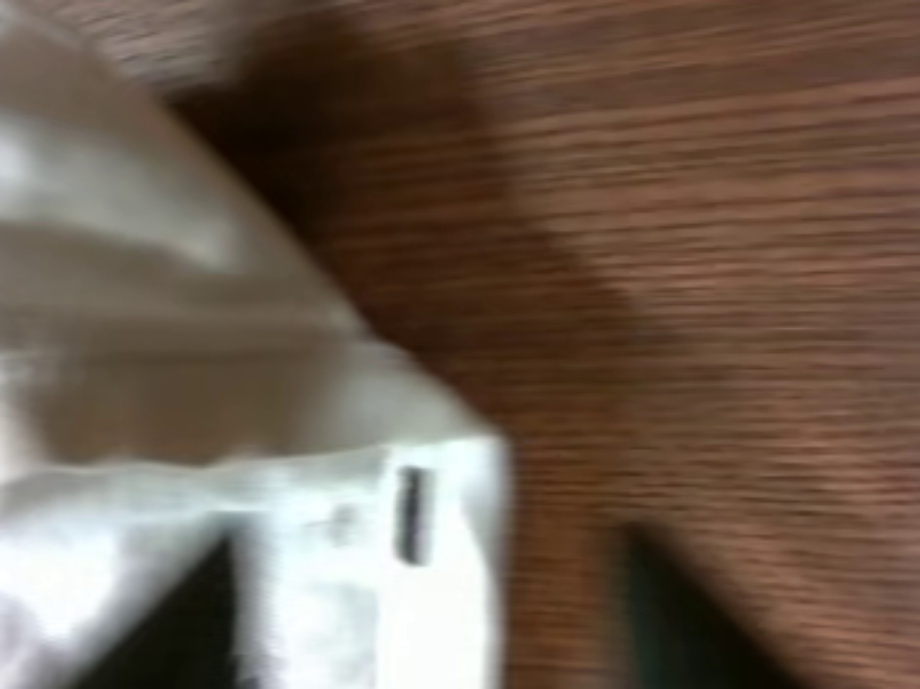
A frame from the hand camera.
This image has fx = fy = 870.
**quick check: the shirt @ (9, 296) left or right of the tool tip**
Going by the photo, left.

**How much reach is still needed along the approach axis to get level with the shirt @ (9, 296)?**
Roughly 0.4in.

